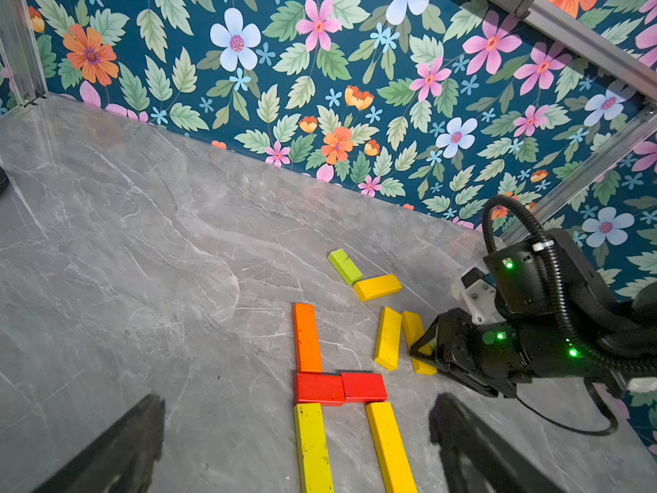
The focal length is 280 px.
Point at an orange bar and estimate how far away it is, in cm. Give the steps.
Position in the image: (307, 345)
Edge pixels: (304, 303), (310, 372)
Size in the image = √((310 - 304)² + (372 - 303)²) = 69 px
Physical size ≈ 8.6 cm
Distance from the camera = focal length × physical size / size in the image = 280 × 8.6 / 69 = 34.9 cm
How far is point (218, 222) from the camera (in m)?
0.452
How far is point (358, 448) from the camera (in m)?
0.314
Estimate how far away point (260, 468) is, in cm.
27.1
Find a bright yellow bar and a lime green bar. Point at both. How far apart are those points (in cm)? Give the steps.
Bright yellow bar: pixel (387, 345), depth ≈ 40.4 cm
Lime green bar: pixel (343, 264), depth ≈ 47.9 cm
Offset in the image plane ≈ 12.0 cm
Depth offset = 47.9 - 40.4 = 7.5 cm
Distance = √(offset in the image plane² + depth offset²) = √(12.0² + 7.5²) = 14.2 cm
